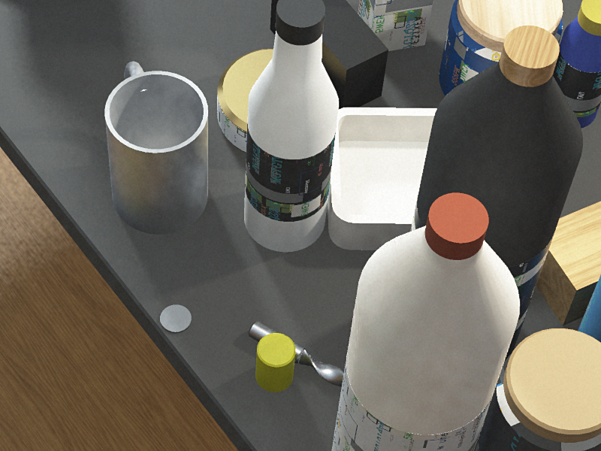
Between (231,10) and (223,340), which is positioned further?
(231,10)

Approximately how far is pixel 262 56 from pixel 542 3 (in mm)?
213

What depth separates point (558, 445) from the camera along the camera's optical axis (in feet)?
2.98

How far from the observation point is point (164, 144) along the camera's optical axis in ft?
3.73

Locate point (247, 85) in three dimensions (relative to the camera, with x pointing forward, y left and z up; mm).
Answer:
(1151, 40, 105)

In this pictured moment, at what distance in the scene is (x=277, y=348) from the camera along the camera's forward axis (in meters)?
1.02

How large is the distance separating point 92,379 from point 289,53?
46.15 inches

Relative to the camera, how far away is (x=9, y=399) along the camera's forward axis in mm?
2026

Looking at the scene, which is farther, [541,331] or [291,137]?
[291,137]

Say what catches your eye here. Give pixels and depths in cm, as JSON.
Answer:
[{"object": "cylinder", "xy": [275, 362], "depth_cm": 101.9}, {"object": "bottle", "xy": [427, 336], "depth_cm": 79.4}]

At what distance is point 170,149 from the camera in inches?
40.71

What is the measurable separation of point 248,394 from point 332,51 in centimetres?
27.1

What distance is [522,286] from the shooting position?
963mm

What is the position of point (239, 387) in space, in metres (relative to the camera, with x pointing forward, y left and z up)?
(1.051, 0.042, -0.111)

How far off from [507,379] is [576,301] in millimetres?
173

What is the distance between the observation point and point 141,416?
6.635 ft

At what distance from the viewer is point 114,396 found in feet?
6.68

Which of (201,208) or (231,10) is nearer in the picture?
(201,208)
